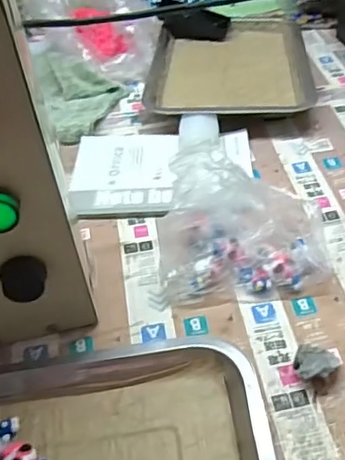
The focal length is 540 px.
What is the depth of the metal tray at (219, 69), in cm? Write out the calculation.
Edges: (144, 85), (315, 85)
True size ≈ 23.5 cm
Apparent size = 315 - 144 = 171 px
Distance = focal length · true size / apparent size = 540 · 23.5 / 171 = 74.2 cm
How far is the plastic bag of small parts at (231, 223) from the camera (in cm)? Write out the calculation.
Edges: (201, 114), (201, 304)
True size ≈ 16.5 cm
Apparent size = 304 - 114 = 190 px
Distance = focal length · true size / apparent size = 540 · 16.5 / 190 = 46.9 cm
